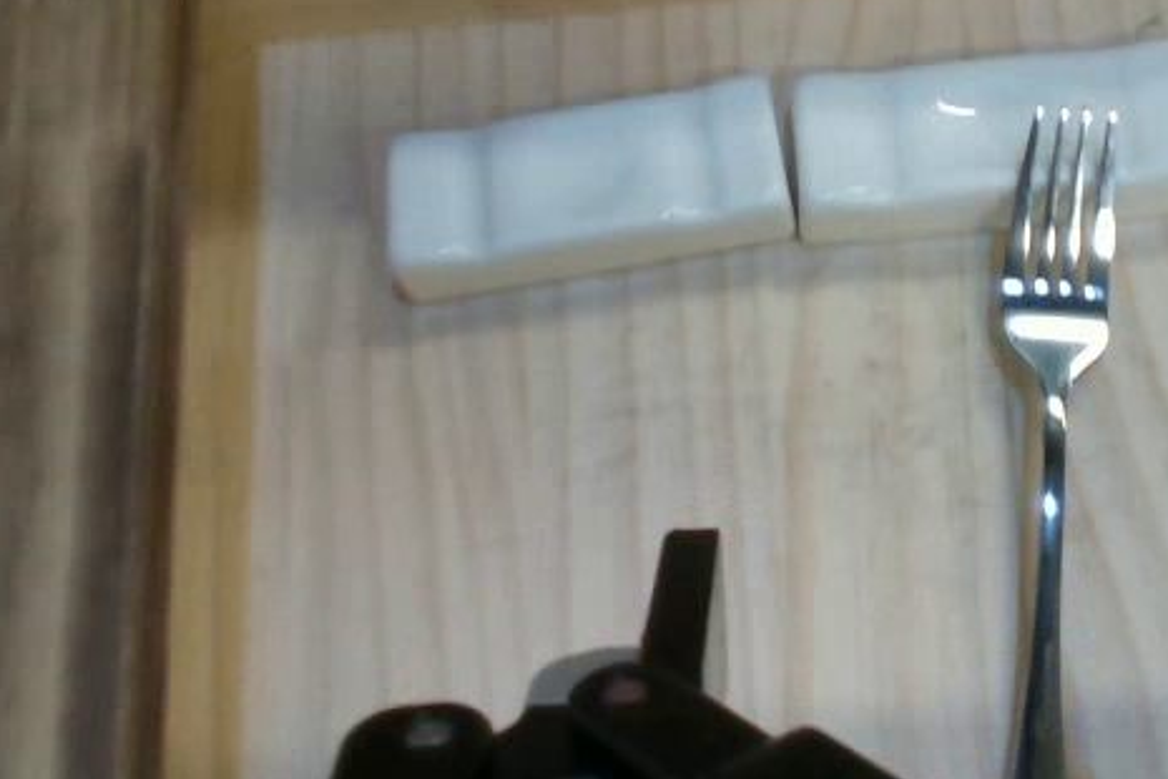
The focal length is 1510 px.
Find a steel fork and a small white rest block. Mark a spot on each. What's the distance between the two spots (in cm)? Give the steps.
Steel fork: at (1056, 270), depth ≈ 38.0 cm
Small white rest block: at (553, 194), depth ≈ 39.3 cm
Difference in the image plane ≈ 12.9 cm
Depth difference = 39.3 − 38.0 = 1.3 cm
Straight-line distance = √(difference in the image plane² + depth difference²) = √(12.9² + 1.3²) = 13.0 cm
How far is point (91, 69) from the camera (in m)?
0.310
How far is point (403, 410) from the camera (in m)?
0.400
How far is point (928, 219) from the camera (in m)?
0.392
